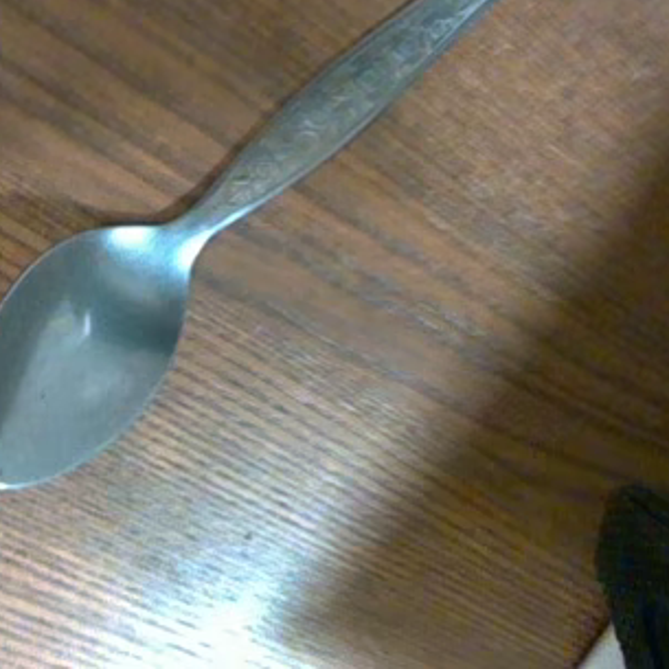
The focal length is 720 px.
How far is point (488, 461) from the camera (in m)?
0.14
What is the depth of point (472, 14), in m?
0.13
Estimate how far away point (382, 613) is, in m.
0.14
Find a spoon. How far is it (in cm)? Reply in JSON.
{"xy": [71, 363], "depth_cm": 11.4}
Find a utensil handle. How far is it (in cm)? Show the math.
Pixel: (334, 108)
Edge pixels: (354, 49), (396, 97)
Size in the image = sqrt((396 - 354)**2 + (97 - 49)**2) = 64 px
Real size ~ 1.1 cm
Distance = focal length * real size / size in the image = 720 * 1.1 / 64 = 12.4 cm
